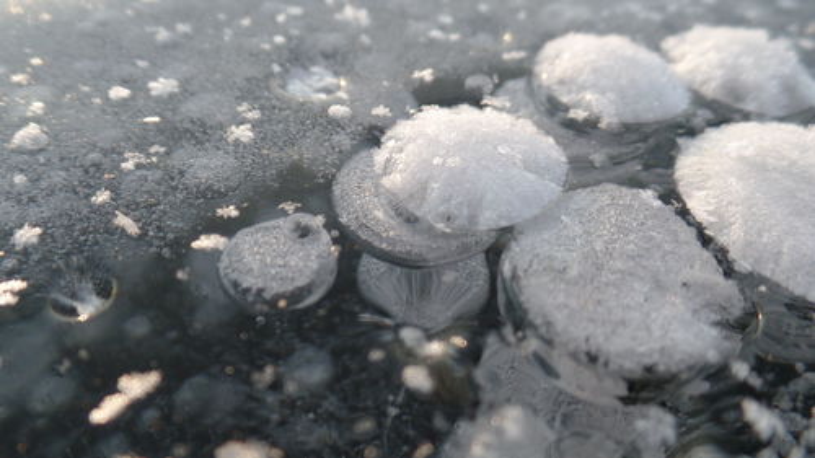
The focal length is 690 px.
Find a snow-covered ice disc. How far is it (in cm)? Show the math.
Pixel: (618, 287)
Endpoints: (511, 243), (734, 336)
Size in pixels = sqrt((734 - 511)^2 + (336 - 243)^2) = 242 px
Actual size ≈ 7.5 cm
Depth = focal length * actual size / size in pixels = 690 * 7.5 / 242 = 21.4 cm
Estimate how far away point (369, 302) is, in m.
0.221
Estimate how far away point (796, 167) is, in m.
0.252
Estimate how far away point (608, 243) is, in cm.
22.5
